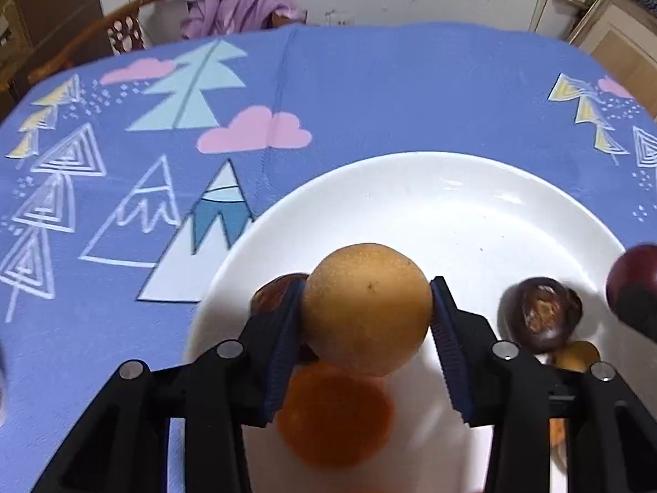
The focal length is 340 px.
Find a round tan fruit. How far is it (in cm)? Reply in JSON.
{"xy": [366, 307], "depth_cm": 9.5}
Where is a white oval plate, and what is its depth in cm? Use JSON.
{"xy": [486, 225], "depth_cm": 19.8}
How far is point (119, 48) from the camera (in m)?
0.676
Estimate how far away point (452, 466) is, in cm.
12.0
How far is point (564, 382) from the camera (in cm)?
6.5
